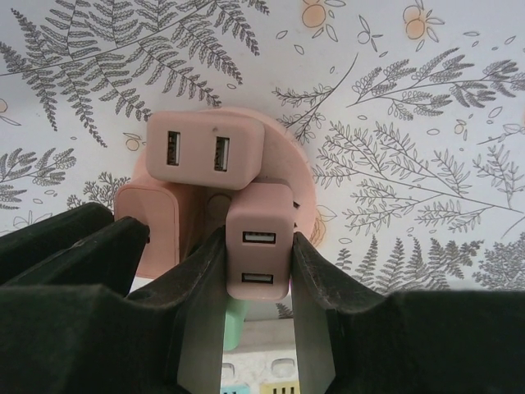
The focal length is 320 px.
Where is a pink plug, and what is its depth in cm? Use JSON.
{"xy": [259, 219], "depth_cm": 12.0}
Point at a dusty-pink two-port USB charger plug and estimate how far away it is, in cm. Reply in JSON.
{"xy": [234, 153], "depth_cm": 11.6}
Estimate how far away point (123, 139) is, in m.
0.190
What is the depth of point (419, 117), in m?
0.197
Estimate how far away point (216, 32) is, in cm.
17.3
